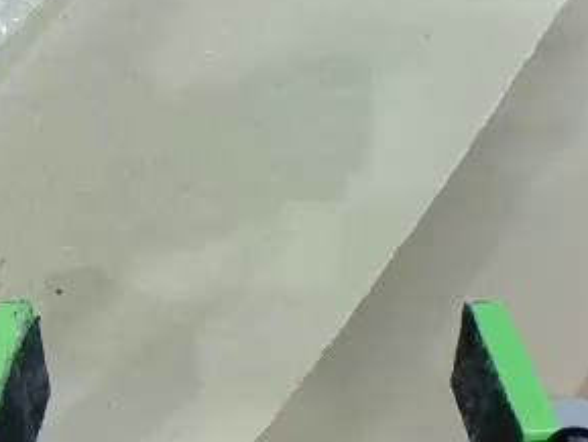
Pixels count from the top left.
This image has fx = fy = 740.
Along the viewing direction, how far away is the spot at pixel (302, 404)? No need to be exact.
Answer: roughly 25 centimeters
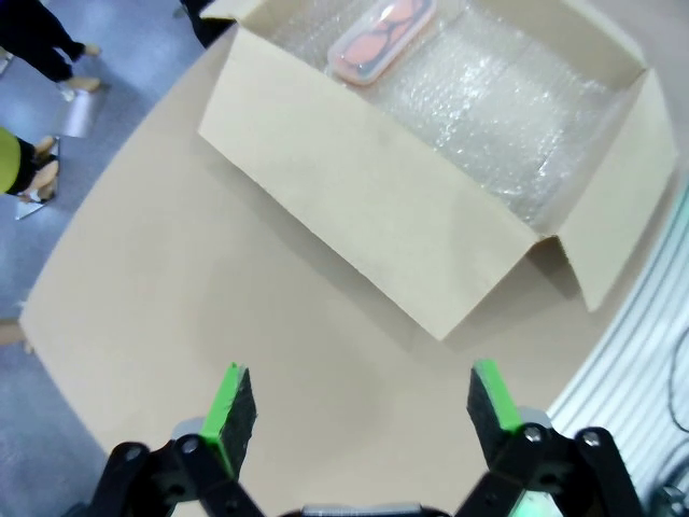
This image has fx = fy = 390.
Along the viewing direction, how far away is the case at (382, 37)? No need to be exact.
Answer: roughly 39 centimeters
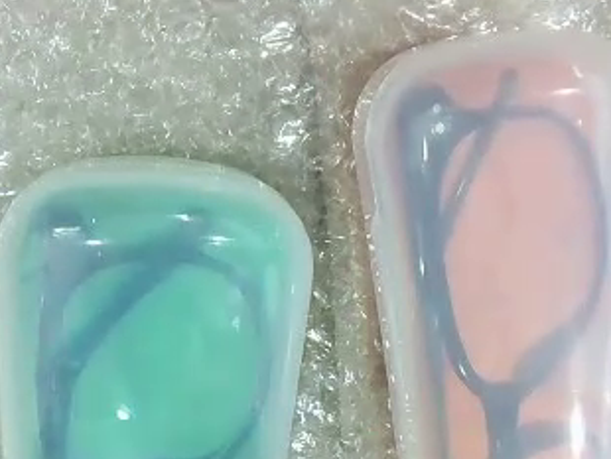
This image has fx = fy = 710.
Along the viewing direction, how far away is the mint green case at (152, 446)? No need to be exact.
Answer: roughly 14 centimeters
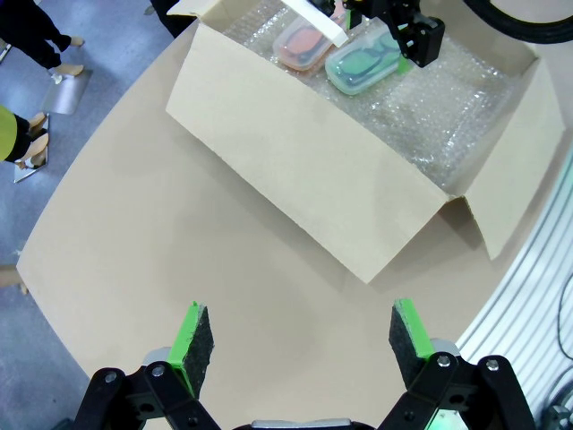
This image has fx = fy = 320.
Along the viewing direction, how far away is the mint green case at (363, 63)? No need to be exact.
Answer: roughly 38 centimeters
